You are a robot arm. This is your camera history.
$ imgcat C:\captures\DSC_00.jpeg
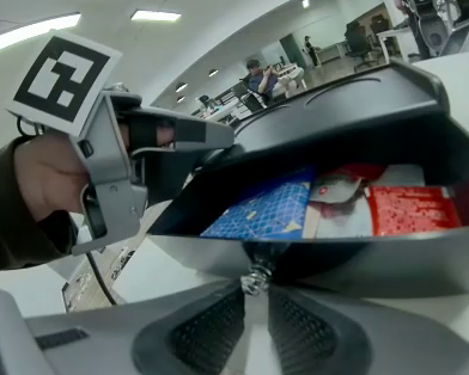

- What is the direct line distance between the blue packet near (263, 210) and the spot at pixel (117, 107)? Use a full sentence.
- The 3D distance between the blue packet near (263, 210) and the spot at pixel (117, 107) comes to 13.7 cm.
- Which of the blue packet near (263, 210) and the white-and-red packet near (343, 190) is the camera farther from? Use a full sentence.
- Given the blue packet near (263, 210) and the white-and-red packet near (343, 190), the farther one from the lens is the blue packet.
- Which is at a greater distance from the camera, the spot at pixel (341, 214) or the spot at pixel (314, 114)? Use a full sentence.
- Between the spot at pixel (341, 214) and the spot at pixel (314, 114), the more distant from the lens is the spot at pixel (314, 114).
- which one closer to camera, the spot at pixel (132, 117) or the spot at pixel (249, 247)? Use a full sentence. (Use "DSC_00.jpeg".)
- Comparing the spot at pixel (132, 117) with the spot at pixel (249, 247), the nearer to the camera is the spot at pixel (249, 247).
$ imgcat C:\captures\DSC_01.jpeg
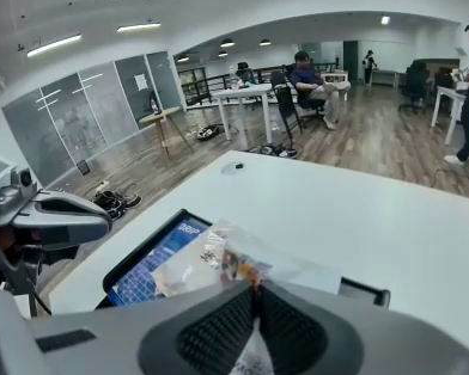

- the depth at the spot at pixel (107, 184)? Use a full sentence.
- The distance from the camera to the spot at pixel (107, 184) is 253.3 cm.
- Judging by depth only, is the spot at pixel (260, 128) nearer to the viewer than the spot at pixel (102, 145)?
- yes
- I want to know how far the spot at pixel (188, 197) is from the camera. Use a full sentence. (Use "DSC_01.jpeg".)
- The range from the camera to the spot at pixel (188, 197) is 41.3 cm.
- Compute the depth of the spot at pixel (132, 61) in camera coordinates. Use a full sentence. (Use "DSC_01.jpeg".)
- The range from the camera to the spot at pixel (132, 61) is 419.0 cm.
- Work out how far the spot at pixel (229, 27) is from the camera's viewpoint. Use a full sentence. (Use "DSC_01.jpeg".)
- The camera is separated from the spot at pixel (229, 27) by 365.2 cm.
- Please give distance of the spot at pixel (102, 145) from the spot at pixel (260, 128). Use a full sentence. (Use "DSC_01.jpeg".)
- A string stretched from the spot at pixel (102, 145) to the spot at pixel (260, 128) would measure 407.3 cm.
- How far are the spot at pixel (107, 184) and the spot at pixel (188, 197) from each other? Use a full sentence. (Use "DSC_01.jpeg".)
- The actual distance between the spot at pixel (107, 184) and the spot at pixel (188, 197) is close to 281.5 cm.
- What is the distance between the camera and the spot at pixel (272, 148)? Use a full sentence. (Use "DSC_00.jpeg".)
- The camera sees the spot at pixel (272, 148) at a depth of 14.8 cm.
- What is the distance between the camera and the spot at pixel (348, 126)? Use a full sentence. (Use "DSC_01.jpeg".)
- Relative to the camera, the spot at pixel (348, 126) sits at a depth of 244.1 cm.
